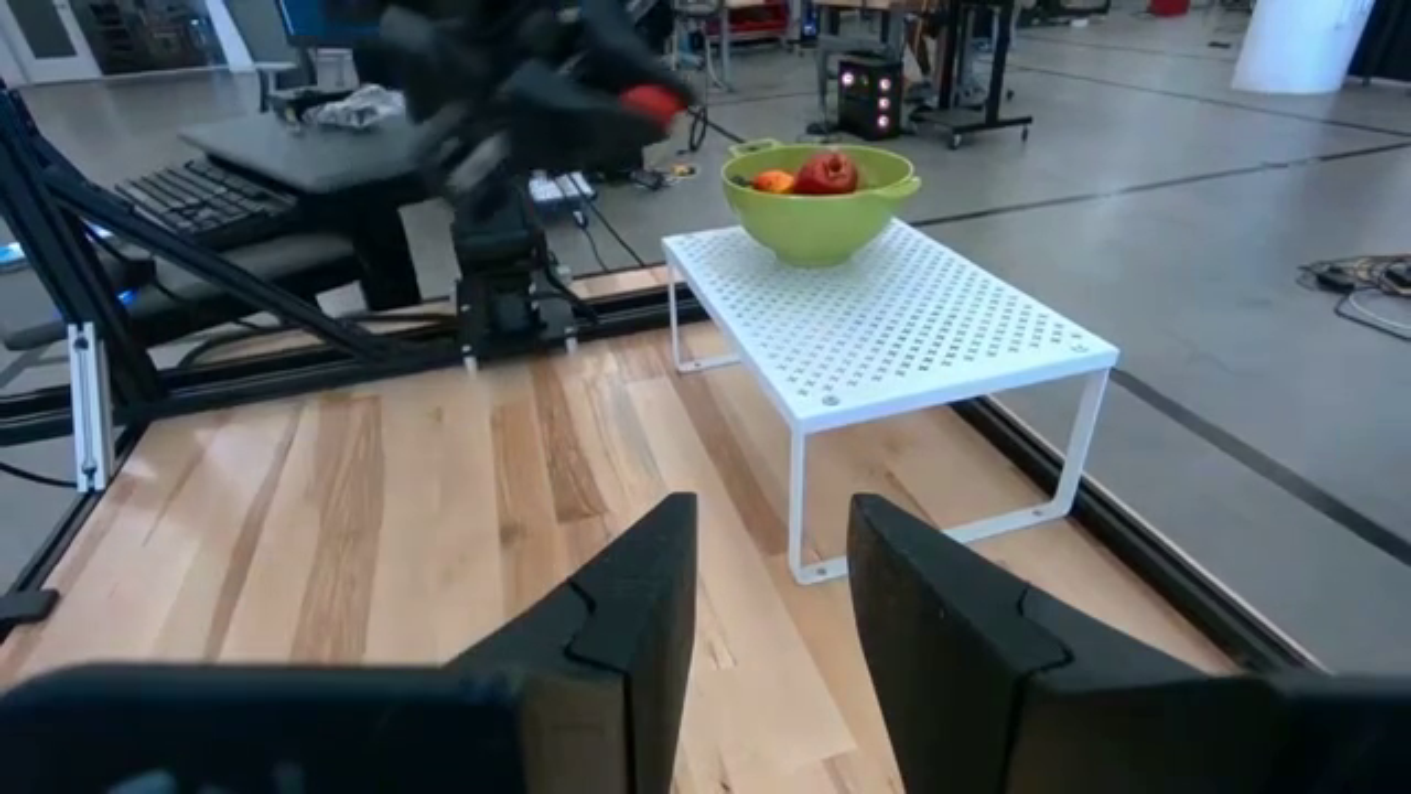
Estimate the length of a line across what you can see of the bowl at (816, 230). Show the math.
Physical size ≈ 12.5 cm
Edge pixels: (729, 199), (896, 210)
Apparent size = sqrt((896 - 729)^2 + (210 - 199)^2) = 167 px
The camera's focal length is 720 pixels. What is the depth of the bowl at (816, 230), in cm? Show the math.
Depth = focal length * physical size / apparent size = 720 * 12.5 / 167 = 53.9 cm
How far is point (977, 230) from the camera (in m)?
3.609
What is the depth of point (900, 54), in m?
4.536
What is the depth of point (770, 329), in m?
0.493
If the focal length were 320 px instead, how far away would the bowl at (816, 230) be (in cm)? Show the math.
Depth = focal length * physical size / apparent size = 320 * 12.5 / 167 = 24.0 cm
